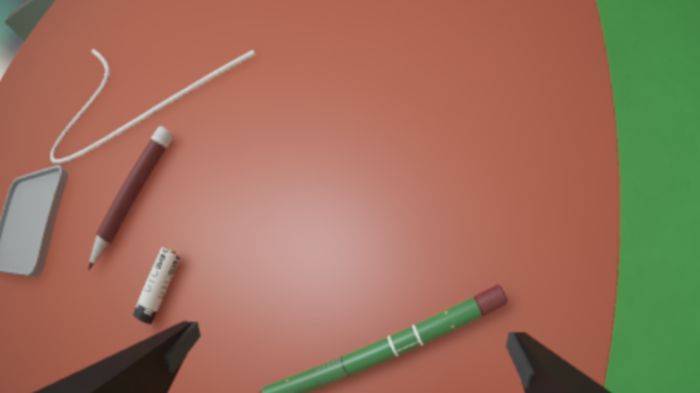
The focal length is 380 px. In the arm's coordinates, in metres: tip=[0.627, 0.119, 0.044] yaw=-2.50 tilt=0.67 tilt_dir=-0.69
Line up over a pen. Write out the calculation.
Pen: pixel (383, 349)
Where the gripper would land if lowered straight down: (392, 347)
Error right in the picture ≈ -0.004 m
Error up in the picture ≈ -0.001 m
Picture right, in the arm's axes = (cos(yaw), sin(yaw)) = (cos(-2.50), sin(-2.50)) = (-0.801, -0.598)
Picture up, in the arm's axes = (-sin(yaw), cos(yaw)) = (0.598, -0.801)
Move = error right * picture right + error up * picture up = -0.004 * (-0.801, -0.598) + (-0.001) * (0.598, -0.801) = (0.003, 0.003) m
Goal = tip + move = (0.627, 0.119) + (0.003, 0.003) = (0.630, 0.122) m
Length of the move = sqrt(0.003^2 + 0.003^2) = 0.004 m
Lined up before the move (within 0.02 m)? 0.004 < 0.02, so yes
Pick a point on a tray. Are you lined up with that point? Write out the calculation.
Tray: pixel (29, 222)
Where the gripper would land if lowered straight down: (392, 347)
Error right in the picture ≈ -0.393 m
Error up in the picture ≈ 0.087 m
Picture right, in the arm's axes = (cos(yaw), sin(yaw)) = (cos(-2.50), sin(-2.50)) = (-0.801, -0.598)
Picture up, in the arm's axes = (-sin(yaw), cos(yaw)) = (0.598, -0.801)
Move = error right * picture right + error up * picture up = -0.393 * (-0.801, -0.598) + 0.087 * (0.598, -0.801) = (0.367, 0.165) m
Goal = tip + move = (0.627, 0.119) + (0.367, 0.165) = (0.994, 0.284) m
Length of the move = sqrt(0.367^2 + 0.165^2) = 0.402 m
Lined up (within 0.02 m)? 0.402 >= 0.02, so no
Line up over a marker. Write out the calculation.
Marker: pixel (130, 191)
Where the gripper would land if lowered straight down: (392, 347)
Error right in the picture ≈ -0.199 m
Error up in the picture ≈ 0.099 m
Picture right, in the arm's axes = (cos(yaw), sin(yaw)) = (cos(-2.50), sin(-2.50)) = (-0.801, -0.598)
Picture up, in the arm's axes = (-sin(yaw), cos(yaw)) = (0.598, -0.801)
Move = error right * picture right + error up * picture up = -0.199 * (-0.801, -0.598) + 0.099 * (0.598, -0.801) = (0.219, 0.040) m
Goal = tip + move = (0.627, 0.119) + (0.219, 0.040) = (0.846, 0.159) m
Length of the move = sqrt(0.219^2 + 0.040^2) = 0.223 m
Lined up before the move (within 0.02 m)? 0.223 >= 0.02, so no
